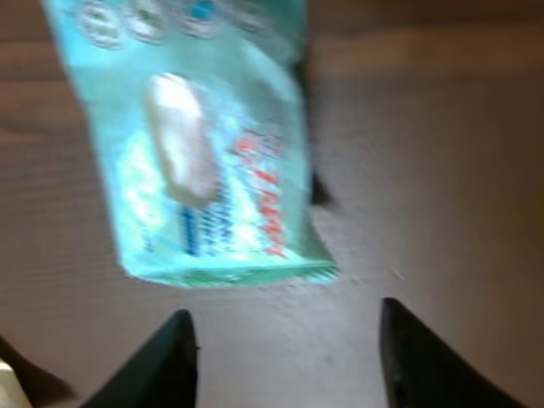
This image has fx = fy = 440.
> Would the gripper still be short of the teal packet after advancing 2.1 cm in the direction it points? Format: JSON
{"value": true}
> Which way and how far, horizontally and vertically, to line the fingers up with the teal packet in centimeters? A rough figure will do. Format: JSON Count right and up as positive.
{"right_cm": -3, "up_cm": 6}
